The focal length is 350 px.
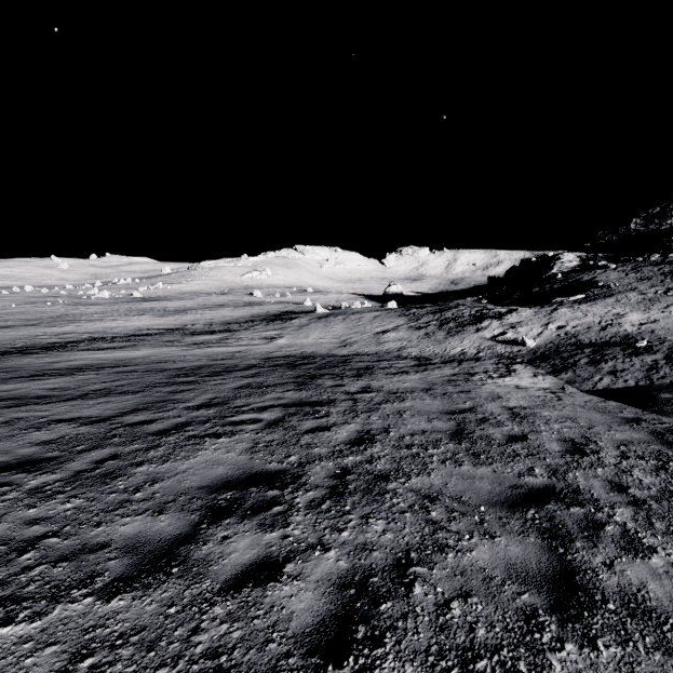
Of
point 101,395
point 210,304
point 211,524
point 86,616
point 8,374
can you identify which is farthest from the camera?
point 210,304

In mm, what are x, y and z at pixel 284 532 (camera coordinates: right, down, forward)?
(-622, 2348, 4116)

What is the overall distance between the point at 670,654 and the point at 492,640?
1318mm

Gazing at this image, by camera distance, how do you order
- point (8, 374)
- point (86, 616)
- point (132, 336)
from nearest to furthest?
point (86, 616)
point (8, 374)
point (132, 336)

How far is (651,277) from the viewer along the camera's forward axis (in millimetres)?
33756

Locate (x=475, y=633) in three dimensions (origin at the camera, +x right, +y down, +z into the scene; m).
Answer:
(1.14, 2.44, 2.82)

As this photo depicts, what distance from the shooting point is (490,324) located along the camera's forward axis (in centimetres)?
2394

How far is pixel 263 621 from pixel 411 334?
22177mm

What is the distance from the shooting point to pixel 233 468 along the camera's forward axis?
18.8 ft

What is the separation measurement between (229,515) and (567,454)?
594 centimetres

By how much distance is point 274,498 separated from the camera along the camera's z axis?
15.9 feet

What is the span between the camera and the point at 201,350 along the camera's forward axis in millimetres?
21100

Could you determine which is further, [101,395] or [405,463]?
[101,395]

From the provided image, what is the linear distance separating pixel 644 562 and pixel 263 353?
703 inches

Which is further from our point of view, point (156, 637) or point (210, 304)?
point (210, 304)

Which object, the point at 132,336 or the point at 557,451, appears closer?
the point at 557,451

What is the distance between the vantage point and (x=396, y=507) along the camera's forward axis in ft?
15.2

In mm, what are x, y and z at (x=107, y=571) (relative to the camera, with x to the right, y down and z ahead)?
(-2321, 2393, 3467)

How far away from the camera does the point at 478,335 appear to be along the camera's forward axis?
22.0 m

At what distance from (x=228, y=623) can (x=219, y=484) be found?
8.07 ft

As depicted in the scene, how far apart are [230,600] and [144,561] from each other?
3.84 ft

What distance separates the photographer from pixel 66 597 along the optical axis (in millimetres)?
3147

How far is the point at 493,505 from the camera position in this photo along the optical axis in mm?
4697
